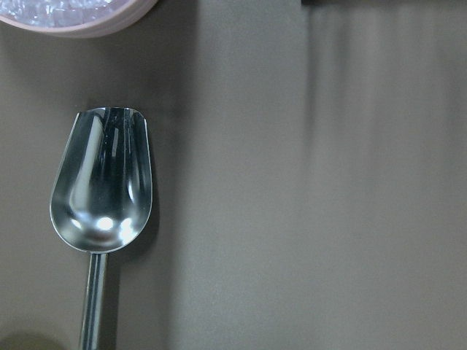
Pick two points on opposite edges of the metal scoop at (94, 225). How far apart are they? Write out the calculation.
Real span ≈ 8.2 cm
Endpoints: (51, 214), (135, 237)
Span in pixels = √((135 − 51)² + (237 − 214)²) = 87 px
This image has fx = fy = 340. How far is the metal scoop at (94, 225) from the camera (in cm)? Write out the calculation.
Depth = focal length × real span / span in pixels = 340 × 8.2 / 87 = 32.0 cm
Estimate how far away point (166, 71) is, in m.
0.35
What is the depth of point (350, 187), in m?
0.36
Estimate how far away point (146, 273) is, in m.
0.36
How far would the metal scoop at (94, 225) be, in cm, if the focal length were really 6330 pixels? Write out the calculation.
Depth = focal length × real span / span in pixels = 6330 × 8.2 / 87 = 596.6 cm
